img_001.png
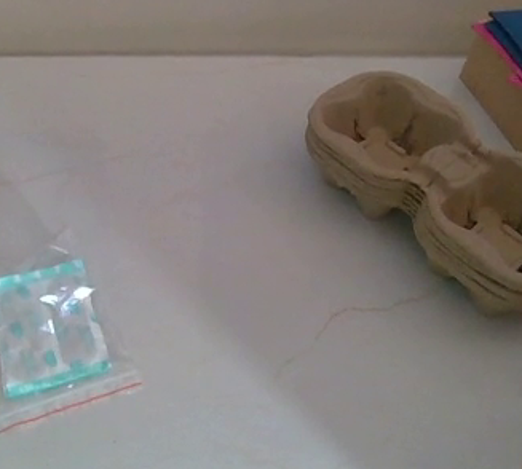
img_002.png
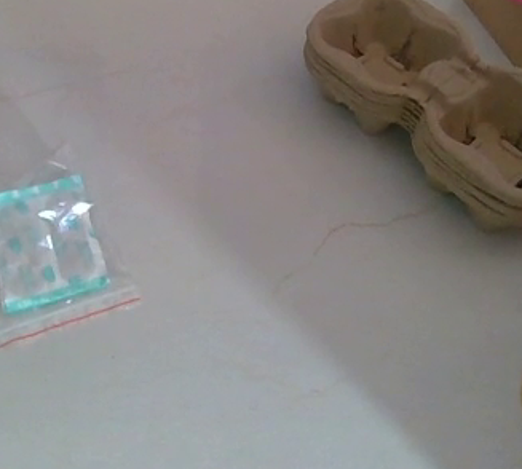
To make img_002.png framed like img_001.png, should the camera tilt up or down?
up

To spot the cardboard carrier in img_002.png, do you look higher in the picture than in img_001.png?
yes

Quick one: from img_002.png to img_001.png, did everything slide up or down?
down

